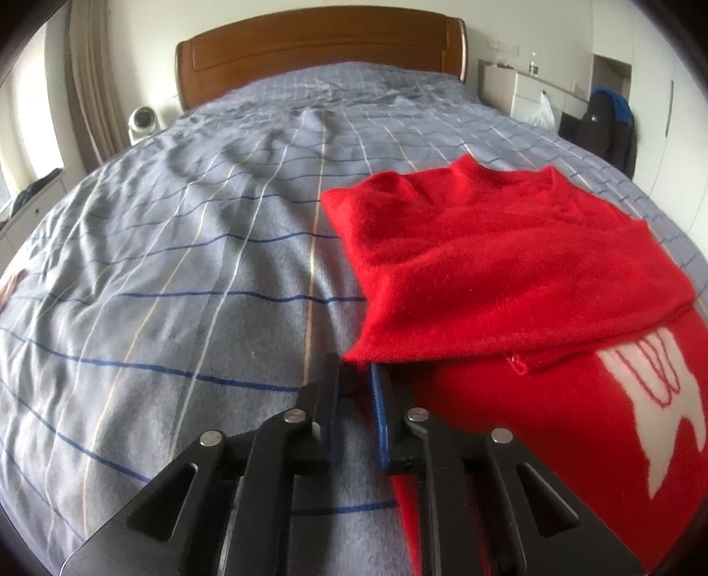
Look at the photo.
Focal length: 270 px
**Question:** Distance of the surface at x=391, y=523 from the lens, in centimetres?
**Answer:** 6.3 cm

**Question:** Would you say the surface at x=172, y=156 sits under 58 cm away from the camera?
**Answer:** Yes

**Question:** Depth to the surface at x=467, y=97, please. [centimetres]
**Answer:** 94.3 cm

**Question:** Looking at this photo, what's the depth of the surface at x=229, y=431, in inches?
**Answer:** 3.4 in

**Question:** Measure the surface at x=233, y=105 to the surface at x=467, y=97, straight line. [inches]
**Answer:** 41.6 in

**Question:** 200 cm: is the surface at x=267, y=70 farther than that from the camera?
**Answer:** No

